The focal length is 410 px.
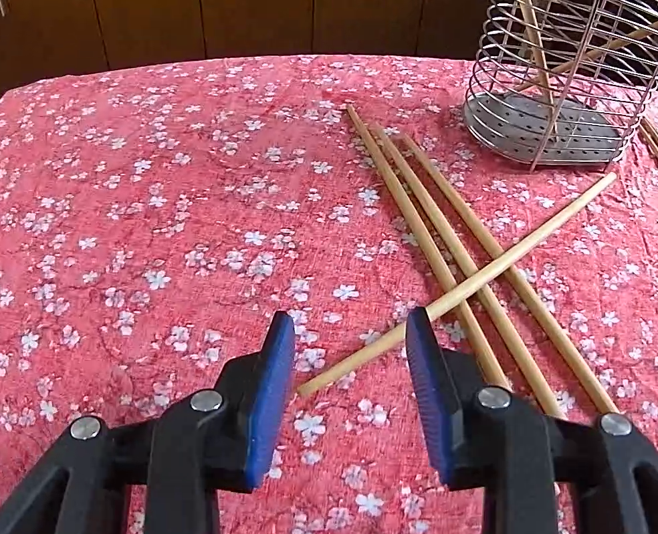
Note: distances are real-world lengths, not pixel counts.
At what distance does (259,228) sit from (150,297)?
66mm

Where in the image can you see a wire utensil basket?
(568, 51)

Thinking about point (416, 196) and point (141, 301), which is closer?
point (141, 301)

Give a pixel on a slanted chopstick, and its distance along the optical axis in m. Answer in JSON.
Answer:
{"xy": [494, 272], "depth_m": 0.192}

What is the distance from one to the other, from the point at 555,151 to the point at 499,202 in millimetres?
73

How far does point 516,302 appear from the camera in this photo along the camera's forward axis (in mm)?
190

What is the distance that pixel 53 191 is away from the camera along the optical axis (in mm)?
221

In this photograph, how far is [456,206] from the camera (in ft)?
0.727

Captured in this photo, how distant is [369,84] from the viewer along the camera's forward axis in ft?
0.983

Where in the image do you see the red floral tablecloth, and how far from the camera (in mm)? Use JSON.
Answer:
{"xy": [120, 218], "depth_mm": 211}

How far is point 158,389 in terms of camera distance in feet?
0.519

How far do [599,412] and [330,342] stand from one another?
131 mm

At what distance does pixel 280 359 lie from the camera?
0.102 metres

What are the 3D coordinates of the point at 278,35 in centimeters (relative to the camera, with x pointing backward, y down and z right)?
(-122.6, -77.1, -18.0)

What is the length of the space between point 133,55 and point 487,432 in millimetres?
1539

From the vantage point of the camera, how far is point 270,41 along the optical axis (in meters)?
1.238

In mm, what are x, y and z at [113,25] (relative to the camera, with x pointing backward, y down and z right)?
(-1086, -788, -754)

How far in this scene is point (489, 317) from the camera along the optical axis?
183 mm

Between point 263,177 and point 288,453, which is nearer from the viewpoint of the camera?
point 288,453

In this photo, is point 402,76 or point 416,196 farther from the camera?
point 402,76
